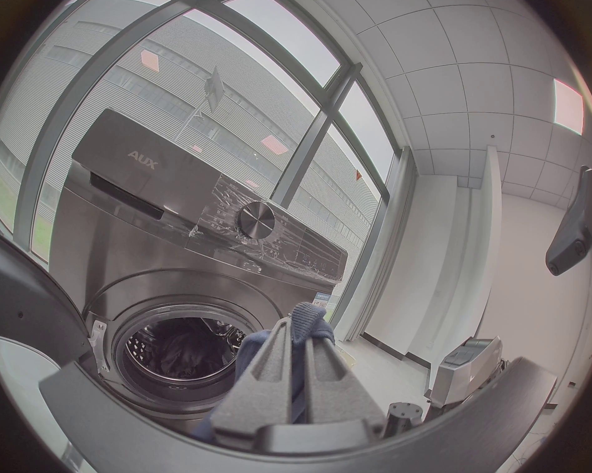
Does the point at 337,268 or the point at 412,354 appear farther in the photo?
the point at 412,354

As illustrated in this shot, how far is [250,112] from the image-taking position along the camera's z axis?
35.35 inches

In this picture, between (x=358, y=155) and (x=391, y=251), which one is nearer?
(x=358, y=155)

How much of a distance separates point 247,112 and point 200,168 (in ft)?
3.342

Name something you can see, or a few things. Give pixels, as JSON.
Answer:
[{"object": "ceiling panel", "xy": [569, 104]}]

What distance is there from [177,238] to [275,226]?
15.7 cm

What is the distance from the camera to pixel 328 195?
1.446 meters

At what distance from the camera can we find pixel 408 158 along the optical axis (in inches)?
79.11

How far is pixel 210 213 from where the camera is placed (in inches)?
8.19

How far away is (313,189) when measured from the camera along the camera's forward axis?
1.315 meters

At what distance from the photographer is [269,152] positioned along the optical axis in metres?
1.057

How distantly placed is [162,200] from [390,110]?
2589mm

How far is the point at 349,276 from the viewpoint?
203.7 centimetres

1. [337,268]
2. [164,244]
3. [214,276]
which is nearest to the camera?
[164,244]

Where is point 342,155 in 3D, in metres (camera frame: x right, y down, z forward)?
(0.459, -0.797, 1.450)

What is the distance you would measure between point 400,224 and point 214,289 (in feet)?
8.130

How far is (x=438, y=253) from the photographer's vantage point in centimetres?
186.4

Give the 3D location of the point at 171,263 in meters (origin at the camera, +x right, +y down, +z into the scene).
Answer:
(-0.177, 0.039, 0.195)
